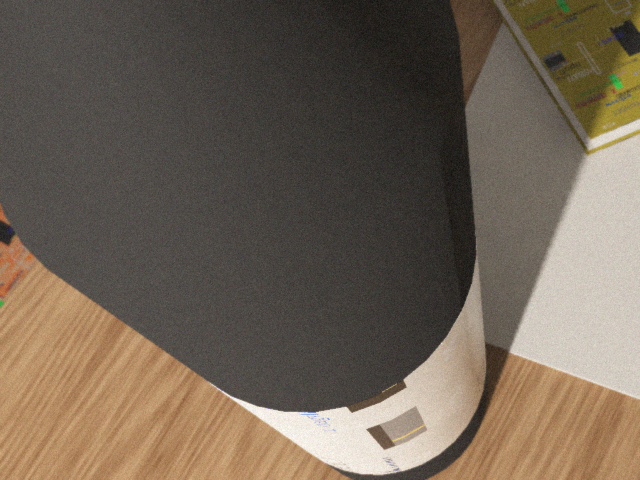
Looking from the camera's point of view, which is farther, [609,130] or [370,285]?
[609,130]

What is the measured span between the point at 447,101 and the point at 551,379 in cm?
23.9

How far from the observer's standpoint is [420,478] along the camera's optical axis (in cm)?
31.7

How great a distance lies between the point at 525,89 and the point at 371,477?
0.692ft

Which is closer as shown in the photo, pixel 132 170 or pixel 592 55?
pixel 132 170

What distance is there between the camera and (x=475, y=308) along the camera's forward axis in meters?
0.212

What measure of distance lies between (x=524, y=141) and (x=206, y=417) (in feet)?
0.672

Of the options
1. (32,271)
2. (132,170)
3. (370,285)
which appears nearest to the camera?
(132,170)

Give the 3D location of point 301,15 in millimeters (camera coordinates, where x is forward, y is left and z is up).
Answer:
(100, 2, 29)

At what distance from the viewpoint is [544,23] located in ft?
1.264

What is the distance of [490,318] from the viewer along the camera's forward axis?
13.61 inches

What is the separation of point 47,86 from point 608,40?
1.102ft

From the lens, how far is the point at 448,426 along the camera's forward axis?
26.1 centimetres

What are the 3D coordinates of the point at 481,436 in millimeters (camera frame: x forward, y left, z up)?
(328, -70, -85)

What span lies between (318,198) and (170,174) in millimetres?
21

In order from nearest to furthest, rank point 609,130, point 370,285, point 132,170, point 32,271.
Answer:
point 132,170 < point 370,285 < point 609,130 < point 32,271

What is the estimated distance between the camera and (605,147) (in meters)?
0.367

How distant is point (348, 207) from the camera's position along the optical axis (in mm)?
114

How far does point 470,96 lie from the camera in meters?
0.396

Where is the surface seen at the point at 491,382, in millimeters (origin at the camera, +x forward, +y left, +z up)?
(337, -76, -63)

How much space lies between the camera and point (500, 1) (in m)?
0.405

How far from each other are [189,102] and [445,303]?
0.092 m
